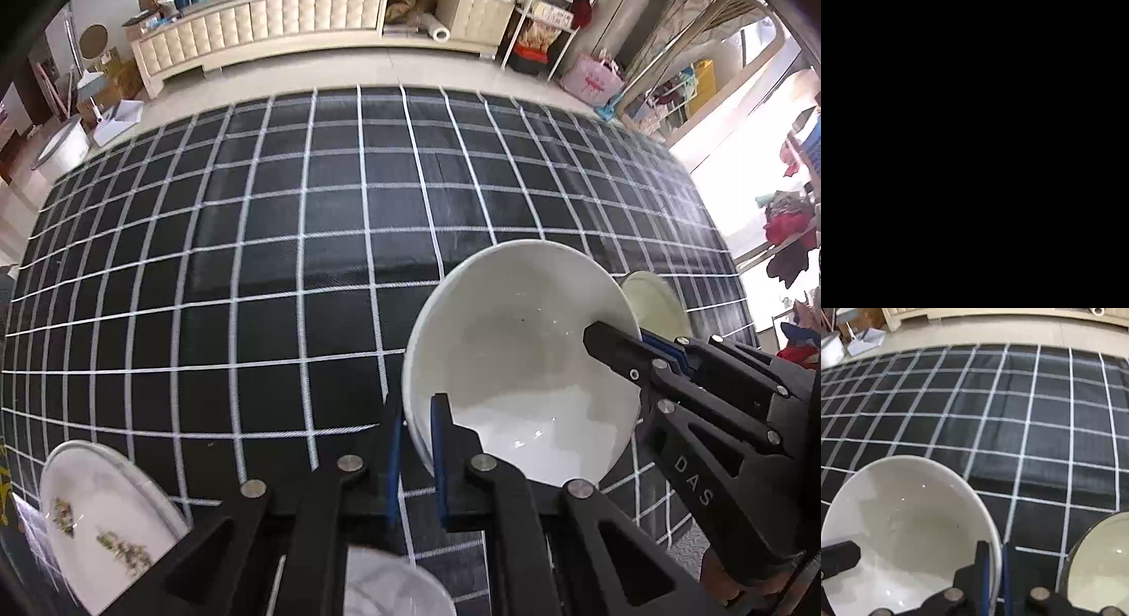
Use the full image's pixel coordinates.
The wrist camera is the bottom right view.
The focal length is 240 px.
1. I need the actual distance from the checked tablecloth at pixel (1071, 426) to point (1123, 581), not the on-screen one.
Around 6.7 inches.
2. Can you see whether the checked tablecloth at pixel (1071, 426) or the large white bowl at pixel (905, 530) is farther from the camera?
The checked tablecloth is more distant.
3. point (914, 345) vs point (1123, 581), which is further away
That's point (914, 345).
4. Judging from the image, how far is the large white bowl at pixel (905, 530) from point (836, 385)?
I'd say 15.4 inches.
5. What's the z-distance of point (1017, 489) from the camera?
Somewhere near 8.6 inches.
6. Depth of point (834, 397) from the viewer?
Roughly 14.6 inches.
